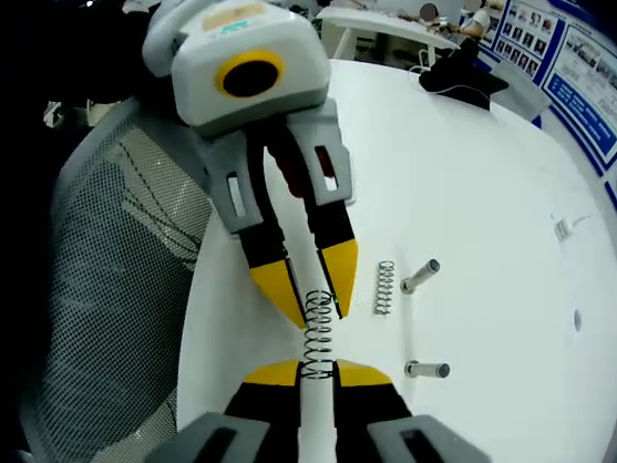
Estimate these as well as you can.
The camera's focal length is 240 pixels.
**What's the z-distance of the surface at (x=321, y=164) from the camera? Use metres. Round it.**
around 0.13 metres

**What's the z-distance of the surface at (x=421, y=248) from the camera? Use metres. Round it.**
around 0.23 metres

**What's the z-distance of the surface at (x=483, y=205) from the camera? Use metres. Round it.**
around 0.27 metres

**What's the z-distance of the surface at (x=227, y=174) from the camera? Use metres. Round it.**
around 0.12 metres

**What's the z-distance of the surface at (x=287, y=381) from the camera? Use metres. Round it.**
around 0.08 metres

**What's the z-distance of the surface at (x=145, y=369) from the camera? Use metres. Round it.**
around 0.17 metres

